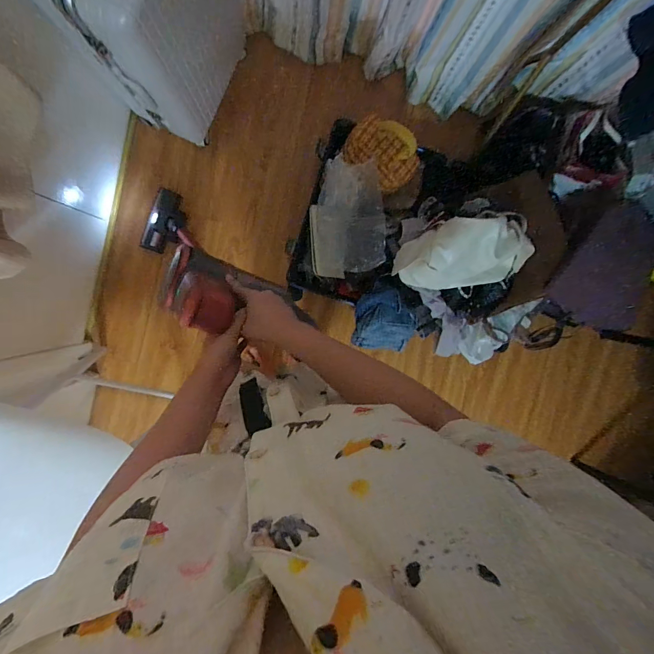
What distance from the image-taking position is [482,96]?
47.72 inches

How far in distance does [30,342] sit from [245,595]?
1080mm

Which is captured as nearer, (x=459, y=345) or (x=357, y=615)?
(x=357, y=615)

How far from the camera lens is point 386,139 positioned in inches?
42.74

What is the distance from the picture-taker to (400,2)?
0.977 metres

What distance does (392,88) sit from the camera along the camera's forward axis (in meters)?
1.282

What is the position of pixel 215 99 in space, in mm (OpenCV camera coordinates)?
(-364, -742, 1182)

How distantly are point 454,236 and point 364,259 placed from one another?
11.36 inches

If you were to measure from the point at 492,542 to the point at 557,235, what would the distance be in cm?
124.6

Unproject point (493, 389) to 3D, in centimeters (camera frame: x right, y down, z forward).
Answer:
(57.6, 21.6, 129.5)

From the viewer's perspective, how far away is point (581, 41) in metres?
1.119

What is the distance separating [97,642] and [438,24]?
1370 millimetres

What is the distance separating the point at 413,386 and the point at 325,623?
12.26 inches

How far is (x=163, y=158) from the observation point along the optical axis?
1251mm

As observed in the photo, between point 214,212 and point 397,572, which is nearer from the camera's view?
point 397,572

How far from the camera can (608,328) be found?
1.099 meters

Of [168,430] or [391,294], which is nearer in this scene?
[168,430]

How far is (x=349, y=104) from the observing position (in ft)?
4.327

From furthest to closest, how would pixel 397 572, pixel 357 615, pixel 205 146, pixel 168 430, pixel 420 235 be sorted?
pixel 205 146
pixel 420 235
pixel 168 430
pixel 397 572
pixel 357 615

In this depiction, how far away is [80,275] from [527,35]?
1.479 meters

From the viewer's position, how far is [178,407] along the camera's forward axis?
0.444 m

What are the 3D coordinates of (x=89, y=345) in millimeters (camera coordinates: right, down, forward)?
(-854, 66, 1294)

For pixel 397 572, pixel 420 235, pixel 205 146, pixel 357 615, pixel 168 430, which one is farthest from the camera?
pixel 205 146
